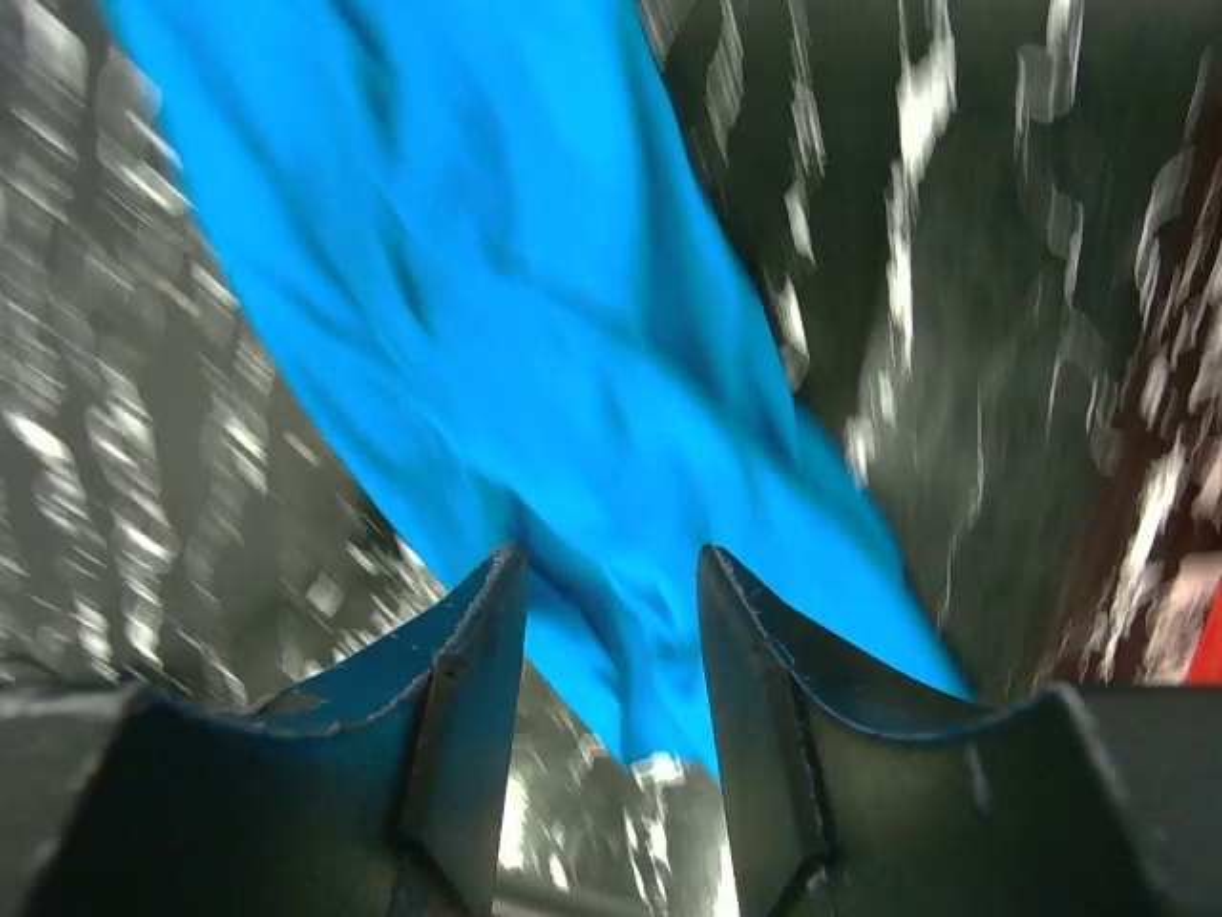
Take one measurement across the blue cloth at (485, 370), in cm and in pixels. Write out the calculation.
Physical span ≈ 18.6 cm
Edges: (332, 445), (729, 253)
Apparent span = √((729 - 332)² + (445 - 253)²) = 441 px
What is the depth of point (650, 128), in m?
0.26
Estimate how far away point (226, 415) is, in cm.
35.3
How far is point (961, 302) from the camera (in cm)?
26.8
